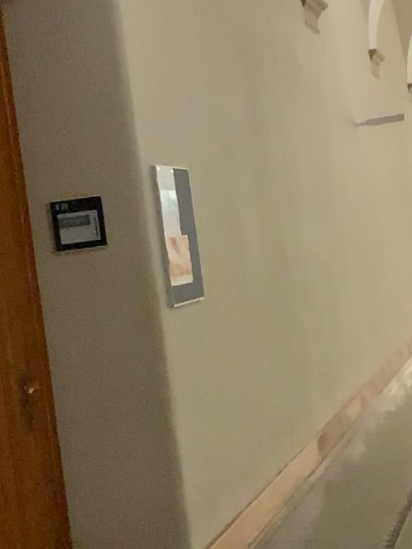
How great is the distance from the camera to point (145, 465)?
4538 mm

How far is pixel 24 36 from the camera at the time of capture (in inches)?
175

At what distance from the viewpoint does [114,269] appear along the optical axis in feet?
14.8

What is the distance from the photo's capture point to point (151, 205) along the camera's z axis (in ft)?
15.0

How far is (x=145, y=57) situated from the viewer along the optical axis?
472 cm
